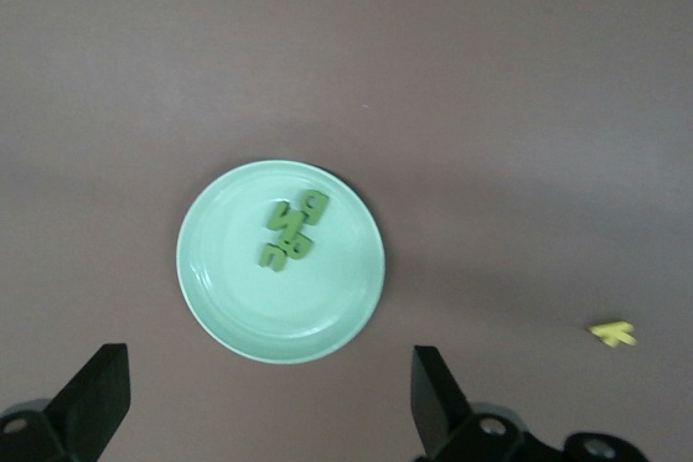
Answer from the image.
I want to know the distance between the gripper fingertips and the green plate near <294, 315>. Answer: Roughly 12.9 inches.
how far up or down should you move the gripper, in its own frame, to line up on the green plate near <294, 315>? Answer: 3.6 inches down.
